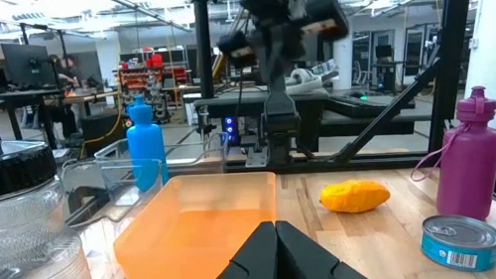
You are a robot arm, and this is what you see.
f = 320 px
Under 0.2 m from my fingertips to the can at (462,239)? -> no
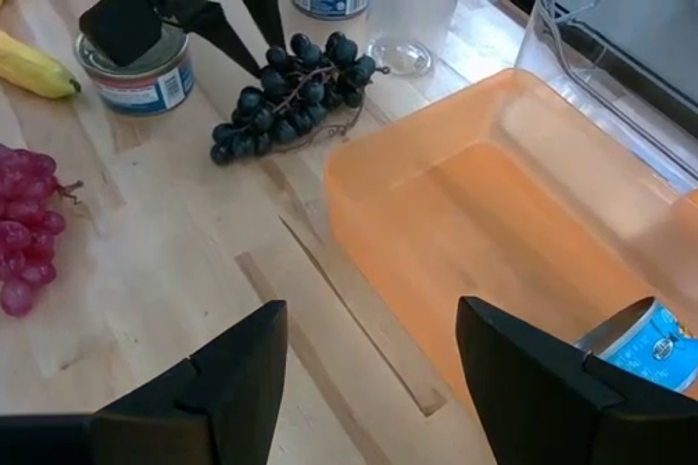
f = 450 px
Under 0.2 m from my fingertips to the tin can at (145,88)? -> no
